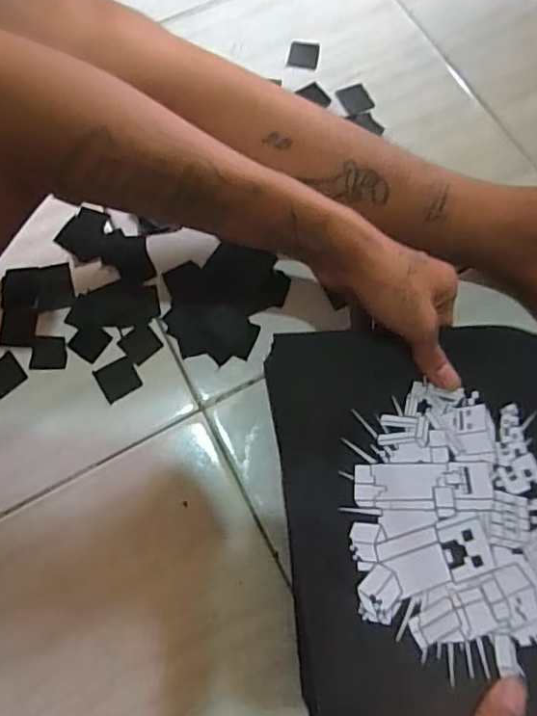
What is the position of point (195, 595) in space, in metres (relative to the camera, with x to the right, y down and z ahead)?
(-0.058, 0.175, 0.468)

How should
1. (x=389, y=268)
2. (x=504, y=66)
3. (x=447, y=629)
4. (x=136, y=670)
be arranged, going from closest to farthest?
(x=389, y=268) < (x=447, y=629) < (x=136, y=670) < (x=504, y=66)

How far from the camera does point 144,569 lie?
469 mm

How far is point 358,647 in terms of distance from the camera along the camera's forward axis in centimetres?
40.1

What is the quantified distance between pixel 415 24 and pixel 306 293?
1.183 feet

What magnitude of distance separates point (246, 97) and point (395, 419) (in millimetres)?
260

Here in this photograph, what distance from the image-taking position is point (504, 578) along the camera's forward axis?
1.394ft

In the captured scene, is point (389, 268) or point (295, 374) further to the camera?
point (295, 374)

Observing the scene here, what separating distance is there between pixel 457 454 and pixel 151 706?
283 mm

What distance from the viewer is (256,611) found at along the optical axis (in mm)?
467

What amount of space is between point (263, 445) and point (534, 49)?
0.546 metres

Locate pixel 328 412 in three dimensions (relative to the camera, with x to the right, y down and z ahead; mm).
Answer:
(41, 36, 427)

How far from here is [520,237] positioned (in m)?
0.473

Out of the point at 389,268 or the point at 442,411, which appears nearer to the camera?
the point at 389,268

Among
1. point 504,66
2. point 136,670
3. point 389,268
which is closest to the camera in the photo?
point 389,268

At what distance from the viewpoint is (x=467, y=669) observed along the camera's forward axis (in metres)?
0.403

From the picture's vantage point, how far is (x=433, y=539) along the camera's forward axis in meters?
0.424

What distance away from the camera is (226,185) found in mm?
327

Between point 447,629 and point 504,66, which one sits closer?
point 447,629

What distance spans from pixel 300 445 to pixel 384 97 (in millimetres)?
387

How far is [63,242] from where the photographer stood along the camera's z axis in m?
0.521

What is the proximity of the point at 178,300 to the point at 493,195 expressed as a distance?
28.3 centimetres

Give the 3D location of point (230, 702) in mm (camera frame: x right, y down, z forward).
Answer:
(-30, 239, 453)
